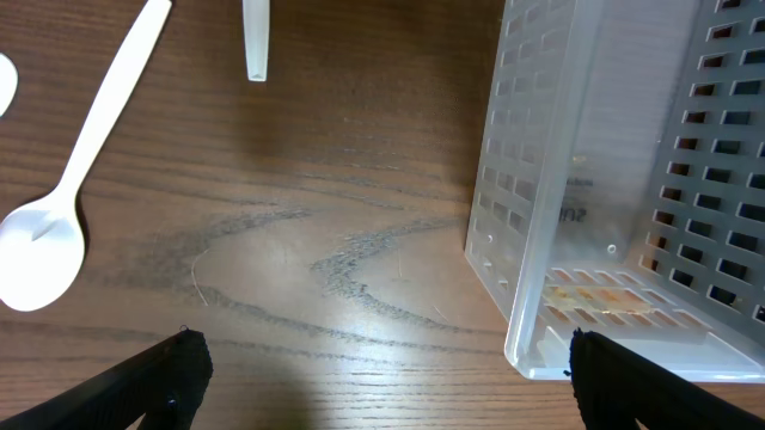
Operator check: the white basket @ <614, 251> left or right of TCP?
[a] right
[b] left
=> a
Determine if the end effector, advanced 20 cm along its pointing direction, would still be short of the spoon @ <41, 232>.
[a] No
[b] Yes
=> a
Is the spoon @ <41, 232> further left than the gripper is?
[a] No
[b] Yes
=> b
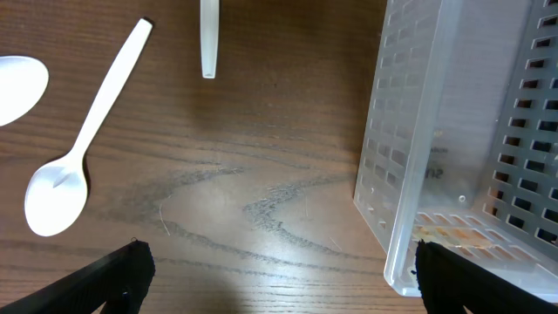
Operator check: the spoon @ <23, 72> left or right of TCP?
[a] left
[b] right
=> a
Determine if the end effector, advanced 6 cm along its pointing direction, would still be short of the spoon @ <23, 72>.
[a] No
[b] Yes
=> b
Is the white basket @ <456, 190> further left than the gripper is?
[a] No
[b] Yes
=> a
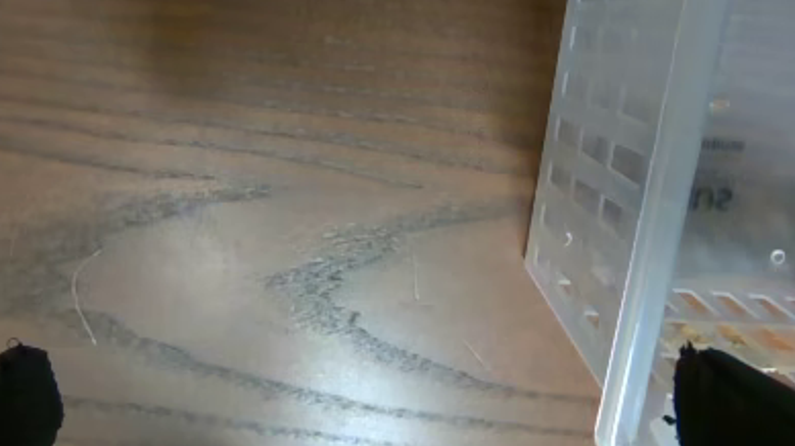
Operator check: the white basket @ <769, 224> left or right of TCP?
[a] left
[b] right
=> b
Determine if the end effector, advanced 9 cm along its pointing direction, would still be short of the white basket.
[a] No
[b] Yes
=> b
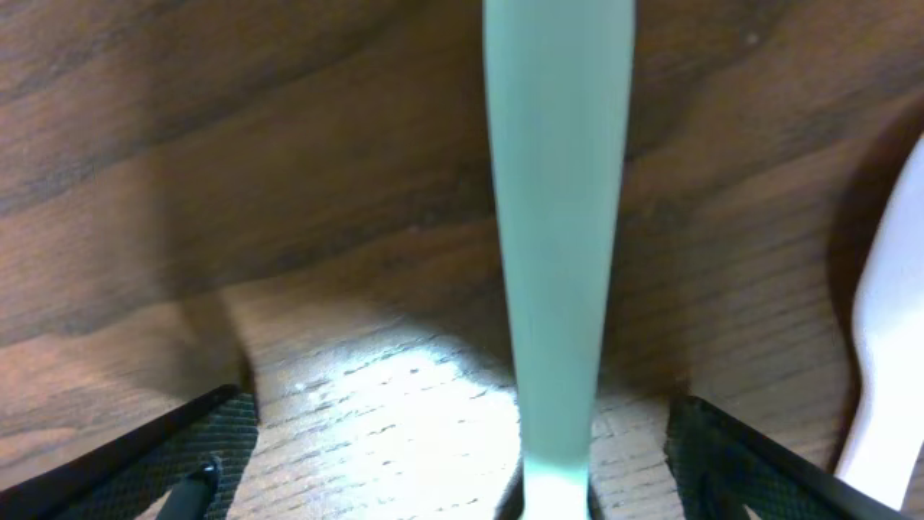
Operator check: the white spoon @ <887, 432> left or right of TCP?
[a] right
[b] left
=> a
